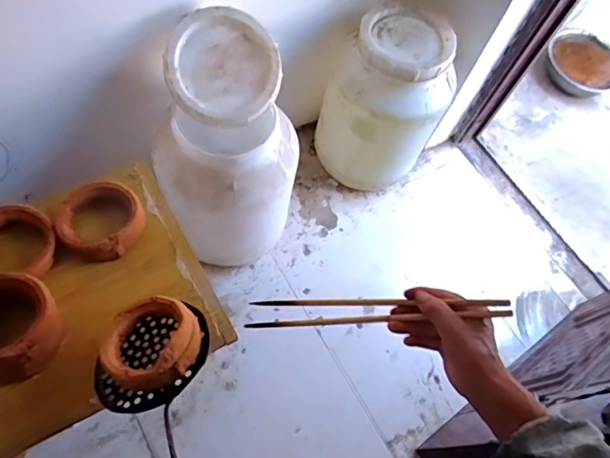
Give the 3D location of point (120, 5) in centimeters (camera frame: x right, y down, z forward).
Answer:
(-57.0, -68.9, 149.4)

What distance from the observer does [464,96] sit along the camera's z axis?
1667 mm

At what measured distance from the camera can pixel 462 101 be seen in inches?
66.86

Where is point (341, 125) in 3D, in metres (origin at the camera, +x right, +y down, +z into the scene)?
(0.115, -0.330, 1.528)

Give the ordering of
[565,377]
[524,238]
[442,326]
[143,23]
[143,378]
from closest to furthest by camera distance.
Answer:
[442,326] → [143,378] → [565,377] → [143,23] → [524,238]

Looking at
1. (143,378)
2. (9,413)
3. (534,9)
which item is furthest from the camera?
(534,9)

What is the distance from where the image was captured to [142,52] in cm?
157.1

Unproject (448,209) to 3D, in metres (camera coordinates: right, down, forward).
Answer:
(0.545, -0.073, 1.805)

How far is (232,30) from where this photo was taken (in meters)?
1.21

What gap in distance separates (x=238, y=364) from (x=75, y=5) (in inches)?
48.00

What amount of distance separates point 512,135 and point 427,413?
45.31 inches

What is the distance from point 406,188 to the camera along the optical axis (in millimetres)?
1789

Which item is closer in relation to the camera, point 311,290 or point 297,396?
point 297,396

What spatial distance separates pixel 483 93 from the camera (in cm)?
164.2

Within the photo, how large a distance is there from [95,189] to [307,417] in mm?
925

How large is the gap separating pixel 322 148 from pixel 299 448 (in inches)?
39.66

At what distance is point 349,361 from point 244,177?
0.70 meters

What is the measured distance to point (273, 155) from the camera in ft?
4.01

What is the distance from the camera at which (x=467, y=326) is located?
0.51 meters

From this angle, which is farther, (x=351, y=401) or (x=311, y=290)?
(x=311, y=290)

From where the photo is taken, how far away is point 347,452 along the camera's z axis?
1.44 meters

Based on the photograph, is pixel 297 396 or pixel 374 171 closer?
pixel 297 396

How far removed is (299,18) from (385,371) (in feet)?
3.69
